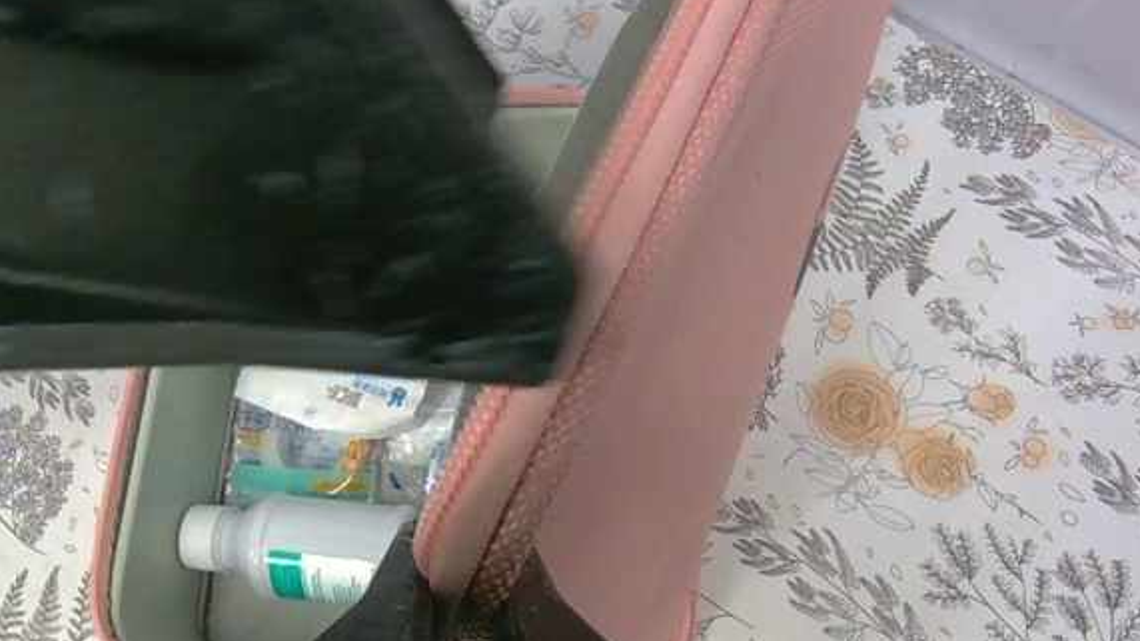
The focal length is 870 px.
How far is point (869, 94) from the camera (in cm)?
42.9
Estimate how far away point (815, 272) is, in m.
0.407
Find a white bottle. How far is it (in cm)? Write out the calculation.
Position in the image: (304, 546)
Edges: (289, 597), (300, 498)
Apparent size = √((300 - 289)² + (597 - 498)²) = 100 px
Physical size ≈ 4.2 cm
Depth = focal length × physical size / apparent size = 870 × 4.2 / 100 = 36.5 cm
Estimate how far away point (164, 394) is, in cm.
36.5
